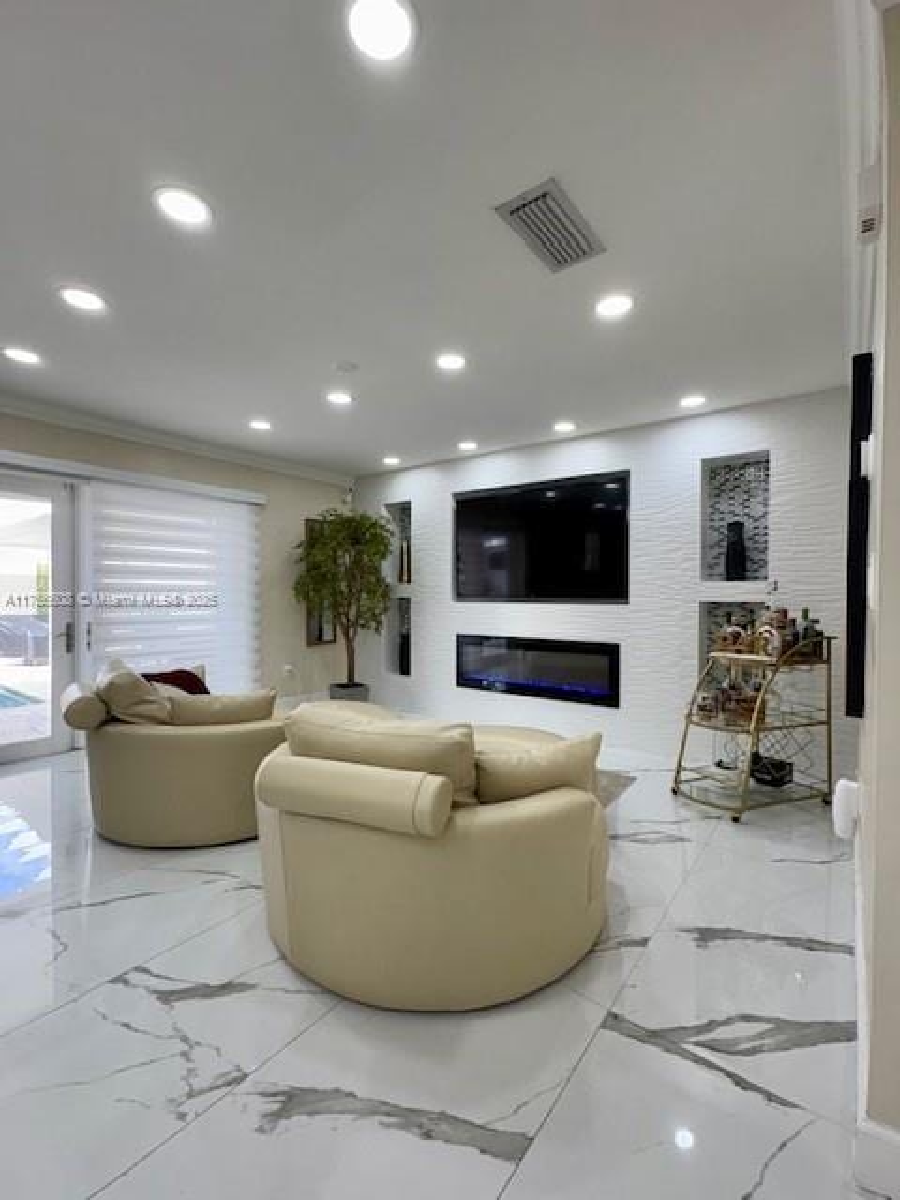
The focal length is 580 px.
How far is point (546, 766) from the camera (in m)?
1.854
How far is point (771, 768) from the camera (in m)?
3.619
